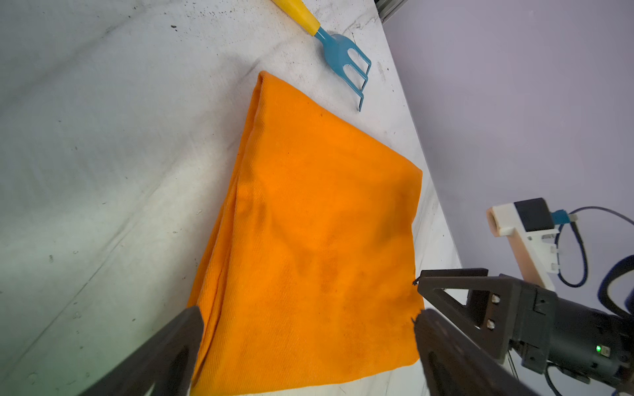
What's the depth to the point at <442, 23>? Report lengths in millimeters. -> around 412 millimeters
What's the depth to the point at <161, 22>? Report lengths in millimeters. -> around 195 millimeters
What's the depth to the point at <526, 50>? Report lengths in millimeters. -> around 350 millimeters
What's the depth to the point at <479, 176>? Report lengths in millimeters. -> around 451 millimeters
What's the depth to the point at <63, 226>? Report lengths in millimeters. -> around 144 millimeters
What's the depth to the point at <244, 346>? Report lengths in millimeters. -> around 174 millimeters
